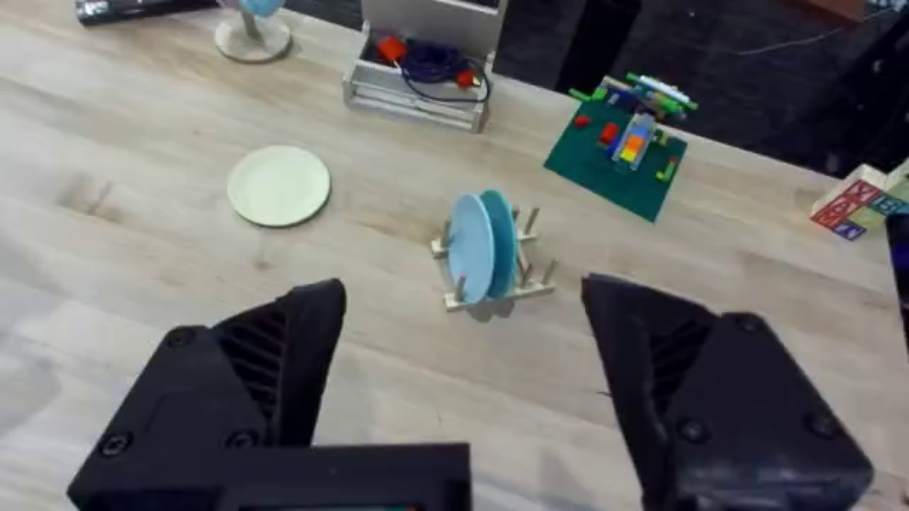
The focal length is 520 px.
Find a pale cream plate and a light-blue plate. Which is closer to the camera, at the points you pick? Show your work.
Pale cream plate: at (279, 183), depth: about 61.7 cm
Light-blue plate: at (472, 249), depth: about 52.6 cm
Depths: 52.6 < 61.7
Answer: light-blue plate
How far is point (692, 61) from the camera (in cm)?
213.5
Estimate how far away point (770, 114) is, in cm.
206.5
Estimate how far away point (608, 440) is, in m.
0.522
